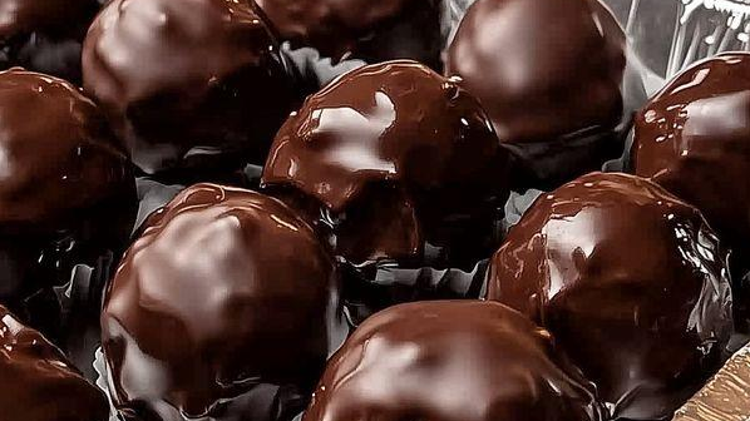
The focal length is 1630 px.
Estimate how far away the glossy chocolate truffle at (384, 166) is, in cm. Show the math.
Opposite edges: (263, 169), (508, 168)
True size ~ 3.9 cm
Size in the image = sqrt((508 - 263)**2 + (169 - 168)**2) = 245 px
Distance from the camera = focal length * true size / size in the image = 1630 * 3.9 / 245 = 25.9 cm
